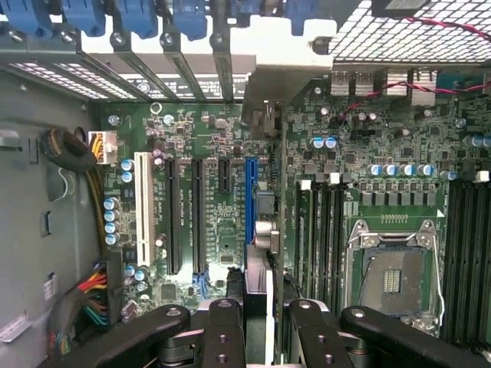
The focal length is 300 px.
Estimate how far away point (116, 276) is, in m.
0.229
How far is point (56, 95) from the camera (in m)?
0.185
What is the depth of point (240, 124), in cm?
23.3
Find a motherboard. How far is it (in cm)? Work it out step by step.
Pixel: (369, 172)
Opposite edges: (105, 196), (448, 211)
Size in pixels = sqrt((448 - 105)^2 + (211 - 196)^2) = 343 px
Real size: about 27.4 cm
Distance = focal length * real size / size in pixels = 300 * 27.4 / 343 = 24.0 cm
